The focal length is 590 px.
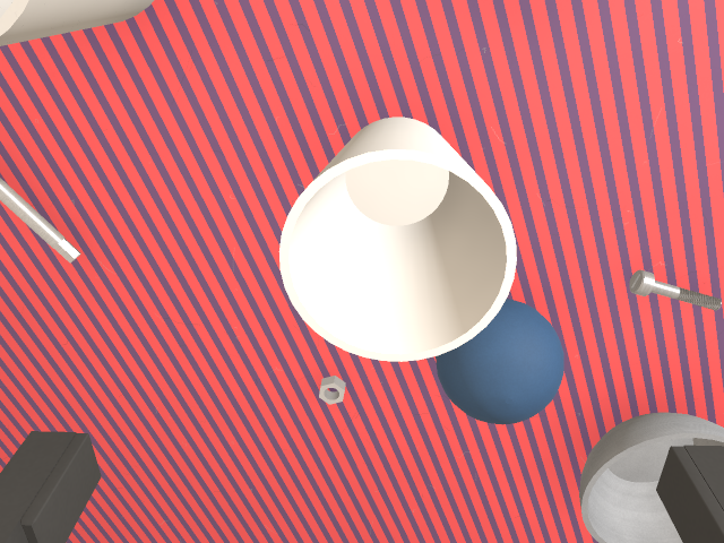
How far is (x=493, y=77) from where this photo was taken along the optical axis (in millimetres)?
239

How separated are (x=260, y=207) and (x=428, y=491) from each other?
0.647 feet

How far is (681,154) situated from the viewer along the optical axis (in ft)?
0.82

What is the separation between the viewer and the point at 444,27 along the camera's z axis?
0.23 metres

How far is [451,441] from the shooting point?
1.080ft

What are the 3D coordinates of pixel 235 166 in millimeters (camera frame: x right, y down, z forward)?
(-56, -47, 262)

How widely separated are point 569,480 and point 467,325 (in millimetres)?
196

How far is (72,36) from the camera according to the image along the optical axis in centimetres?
24.0

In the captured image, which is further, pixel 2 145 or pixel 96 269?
pixel 96 269

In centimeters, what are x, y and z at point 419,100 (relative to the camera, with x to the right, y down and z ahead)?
(2.4, -7.1, 24.4)

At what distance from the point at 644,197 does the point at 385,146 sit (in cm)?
14.6

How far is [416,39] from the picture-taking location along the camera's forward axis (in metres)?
0.23

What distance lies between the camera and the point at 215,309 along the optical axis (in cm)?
29.7

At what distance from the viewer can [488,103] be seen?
0.798 feet

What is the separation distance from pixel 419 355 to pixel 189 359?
0.16 metres

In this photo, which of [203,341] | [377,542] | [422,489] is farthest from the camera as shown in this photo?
[377,542]

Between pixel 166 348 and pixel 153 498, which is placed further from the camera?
pixel 153 498
